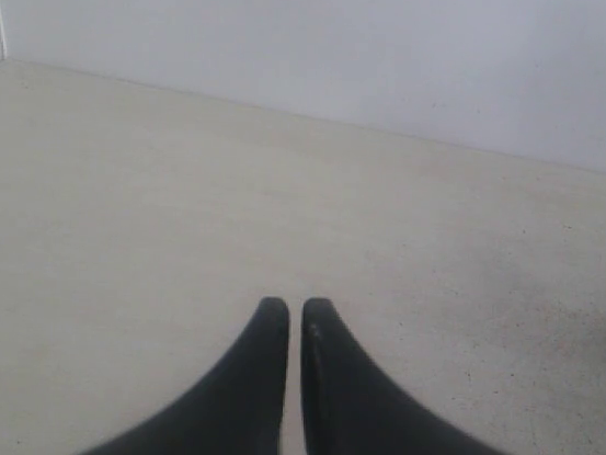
**How far does the spot at pixel column 473, row 188 lie from the point of view of this shot? In mm, please.**
595 millimeters

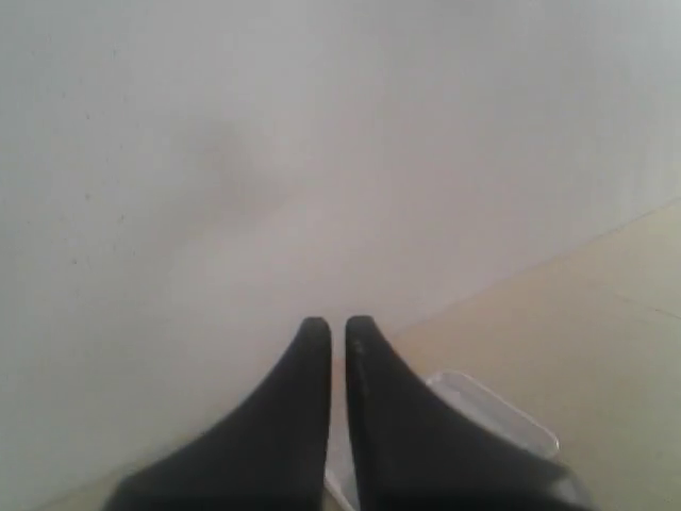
**How far does the spot at pixel column 625, row 101 lie from the point of view of this shot? In mm, please.**
1142 millimeters

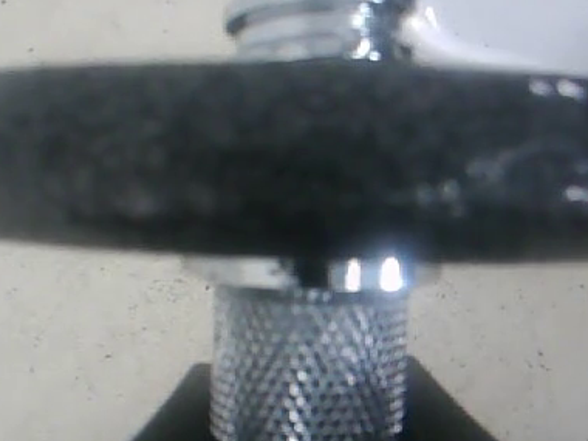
**How far does the spot at pixel column 577, row 386 lie from the point of view of this shot? In mm, please.**
212 millimeters

